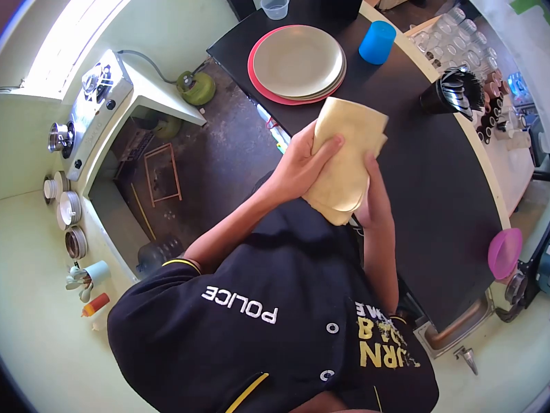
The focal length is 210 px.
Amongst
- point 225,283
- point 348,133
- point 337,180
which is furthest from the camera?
point 337,180

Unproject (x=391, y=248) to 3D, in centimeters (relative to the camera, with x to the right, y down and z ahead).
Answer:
(21.1, 7.7, 33.8)

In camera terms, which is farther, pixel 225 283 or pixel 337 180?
pixel 337 180

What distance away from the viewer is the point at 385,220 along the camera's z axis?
31.7cm

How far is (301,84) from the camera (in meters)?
0.381

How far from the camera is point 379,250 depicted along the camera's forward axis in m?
0.341

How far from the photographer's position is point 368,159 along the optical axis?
27.0cm

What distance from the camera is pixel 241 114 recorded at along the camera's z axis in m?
1.465

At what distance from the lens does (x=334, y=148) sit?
0.888 ft

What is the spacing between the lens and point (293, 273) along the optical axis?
0.850 feet

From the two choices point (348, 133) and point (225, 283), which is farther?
point (348, 133)

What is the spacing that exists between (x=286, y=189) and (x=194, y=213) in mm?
1626

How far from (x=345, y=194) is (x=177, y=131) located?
66.04 inches

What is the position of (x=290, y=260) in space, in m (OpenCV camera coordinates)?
(0.021, 0.076, 0.293)

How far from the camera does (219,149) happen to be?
155.4cm

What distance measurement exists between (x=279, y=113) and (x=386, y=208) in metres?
0.304

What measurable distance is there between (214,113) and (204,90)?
0.223 m

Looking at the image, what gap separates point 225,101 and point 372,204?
148.9 cm

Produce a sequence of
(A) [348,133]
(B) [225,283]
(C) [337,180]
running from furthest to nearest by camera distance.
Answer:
(C) [337,180] > (A) [348,133] > (B) [225,283]

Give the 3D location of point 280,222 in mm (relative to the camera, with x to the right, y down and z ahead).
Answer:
(10, 31, 422)

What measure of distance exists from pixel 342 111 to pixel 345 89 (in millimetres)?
264

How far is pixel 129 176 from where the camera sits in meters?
1.748
